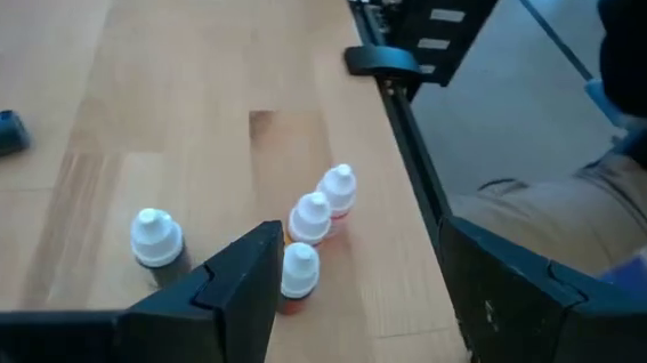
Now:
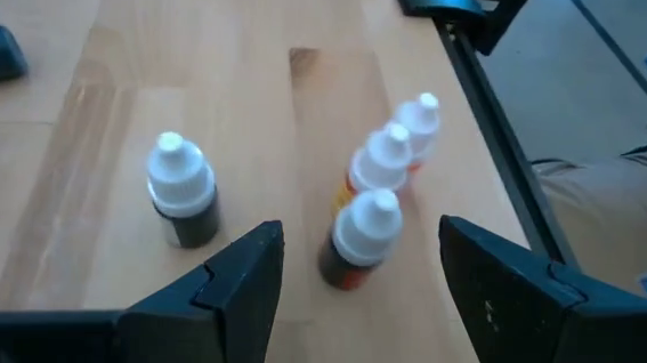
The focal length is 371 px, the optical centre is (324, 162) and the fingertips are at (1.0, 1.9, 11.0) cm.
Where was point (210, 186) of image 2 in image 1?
[179, 241]
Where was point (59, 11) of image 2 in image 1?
[54, 87]
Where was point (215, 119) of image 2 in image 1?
[185, 178]
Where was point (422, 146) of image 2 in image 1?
[345, 201]
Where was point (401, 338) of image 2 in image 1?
[332, 353]
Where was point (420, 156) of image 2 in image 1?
[345, 208]
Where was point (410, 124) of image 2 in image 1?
[331, 188]
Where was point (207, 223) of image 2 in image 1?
[178, 268]
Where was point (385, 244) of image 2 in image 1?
[310, 281]
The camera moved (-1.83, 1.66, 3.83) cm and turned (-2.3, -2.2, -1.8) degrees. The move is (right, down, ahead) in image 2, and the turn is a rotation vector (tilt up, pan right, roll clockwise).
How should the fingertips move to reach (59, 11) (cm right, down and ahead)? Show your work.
Match in image 1: (54, 87)
Lens distortion: small
With the camera's turn undone = (54, 87) rotated by (2.3, 2.2, 1.8) degrees = (75, 65)
Shift in y = 65 - 11 = 54 px
Pixels from centre = 65 - 162 = -97 px
Depth = (focal length × move down - pixels from centre × move ahead) / shift = (371 × 1.66 - (-97) × 3.83) / 54 = (615.86 - (-371.51)) / 54 = 987.37 / 54 = 18.3 cm
Right of the camera ≈ -13.3 cm
Down from the camera ≈ -7.5 cm
Offset = (right, down, depth) - fingertips = (-13.3, -7.5, 18.3) - (1.0, 1.9, 11.0) = (-14.3, -9.4, 7.3) cm
Between the fingers? no
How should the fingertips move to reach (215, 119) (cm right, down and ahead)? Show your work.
Match in image 1: (185, 178)
Lens distortion: small
With the camera's turn undone = (185, 178) rotated by (2.3, 2.2, 1.8) degrees = (201, 159)
Shift in y = 159 - 119 = 40 px
Pixels from centre = 159 - 162 = -3 px
Depth = (focal length × move down - pixels from centre × move ahead) / shift = (371 × 1.66 - (-3) × 3.83) / 40 = (615.86 - (-11.49)) / 40 = 627.35 / 40 = 15.7 cm
Right of the camera = (x - centre x) × depth / focal length = (215 - 324) × 15.7 / 371 = -4.6 cm
Down from the camera = (y - centre y) × depth / focal length = (119 - 162) × 15.7 / 371 = -1.8 cm
Offset = (right, down, depth) - fingertips = (-4.6, -1.8, 15.7) - (1.0, 1.9, 11.0) = (-5.6, -3.7, 4.7) cm
Between the fingers? no
